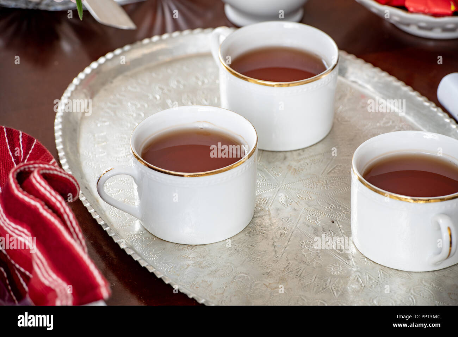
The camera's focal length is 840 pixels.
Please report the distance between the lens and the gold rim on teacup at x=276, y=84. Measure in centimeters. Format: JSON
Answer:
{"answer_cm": 61.2}
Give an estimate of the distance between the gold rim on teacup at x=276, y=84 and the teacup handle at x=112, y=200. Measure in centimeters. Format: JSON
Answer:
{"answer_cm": 14.8}
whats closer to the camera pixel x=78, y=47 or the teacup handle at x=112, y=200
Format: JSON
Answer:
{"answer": "teacup handle at x=112, y=200"}
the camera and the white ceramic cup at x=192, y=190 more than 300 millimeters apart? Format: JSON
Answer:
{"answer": true}
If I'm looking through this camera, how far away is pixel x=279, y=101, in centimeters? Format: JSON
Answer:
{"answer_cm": 61.9}
